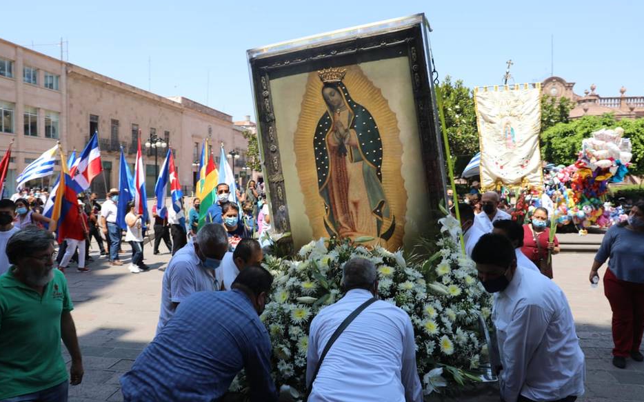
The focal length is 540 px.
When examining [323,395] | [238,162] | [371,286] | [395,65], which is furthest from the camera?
[238,162]

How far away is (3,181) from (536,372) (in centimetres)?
1176

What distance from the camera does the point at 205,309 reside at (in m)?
2.77

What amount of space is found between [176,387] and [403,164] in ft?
9.59

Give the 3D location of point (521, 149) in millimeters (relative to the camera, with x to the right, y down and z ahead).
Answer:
(6882, -1783, 18482)

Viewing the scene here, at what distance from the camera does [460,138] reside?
32603mm

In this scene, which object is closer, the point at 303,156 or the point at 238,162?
the point at 303,156

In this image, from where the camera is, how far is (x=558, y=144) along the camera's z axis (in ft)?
120

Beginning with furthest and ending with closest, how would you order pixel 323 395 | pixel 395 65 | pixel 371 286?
pixel 395 65 > pixel 371 286 > pixel 323 395

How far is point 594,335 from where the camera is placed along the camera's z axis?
23.8 ft

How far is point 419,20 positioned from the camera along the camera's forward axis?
4.37 metres

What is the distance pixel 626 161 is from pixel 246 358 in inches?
815

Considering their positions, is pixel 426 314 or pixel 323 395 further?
pixel 426 314

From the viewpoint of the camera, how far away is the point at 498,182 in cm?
1873

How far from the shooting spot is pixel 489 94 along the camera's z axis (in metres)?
19.0

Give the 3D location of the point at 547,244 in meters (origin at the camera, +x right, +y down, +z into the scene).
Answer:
(2.94, 0.57, 7.00)

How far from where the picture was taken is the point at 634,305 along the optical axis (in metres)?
6.03

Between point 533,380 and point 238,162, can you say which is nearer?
point 533,380

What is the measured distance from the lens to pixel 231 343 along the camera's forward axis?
106 inches

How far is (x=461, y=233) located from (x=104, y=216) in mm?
11151

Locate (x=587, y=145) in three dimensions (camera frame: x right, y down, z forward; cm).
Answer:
(984, -205, 1990)

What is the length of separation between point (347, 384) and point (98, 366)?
14.6 ft

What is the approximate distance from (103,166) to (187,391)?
4388 cm
